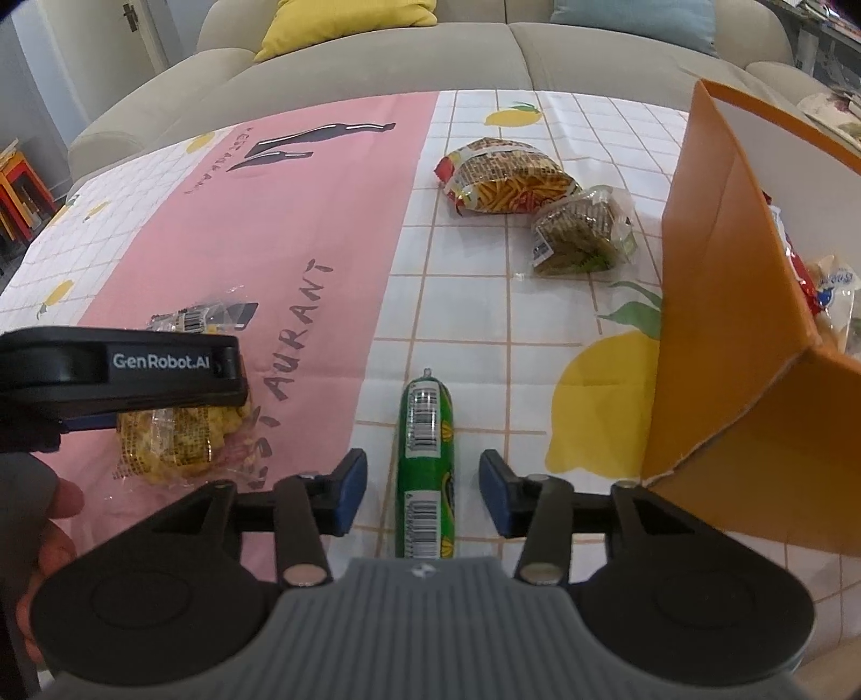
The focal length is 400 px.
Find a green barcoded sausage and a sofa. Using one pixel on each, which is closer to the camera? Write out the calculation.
Green barcoded sausage: pixel (428, 463), depth ~ 13.4 cm
Sofa: pixel (377, 70), depth ~ 50.3 cm
Compare the depths: 13.4 < 50.3
Closer to the camera: green barcoded sausage
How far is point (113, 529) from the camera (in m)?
0.164
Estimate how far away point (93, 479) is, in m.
0.183
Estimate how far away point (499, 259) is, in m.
0.236
